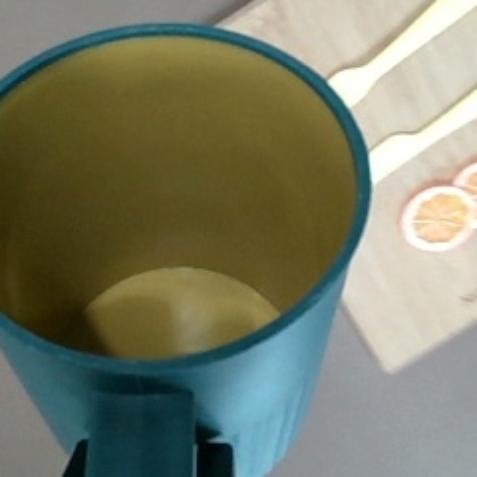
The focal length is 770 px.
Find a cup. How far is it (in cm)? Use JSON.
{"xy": [156, 191], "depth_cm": 19.6}
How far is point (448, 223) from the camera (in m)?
0.613
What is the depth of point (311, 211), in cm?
17.4
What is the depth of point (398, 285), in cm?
63.1
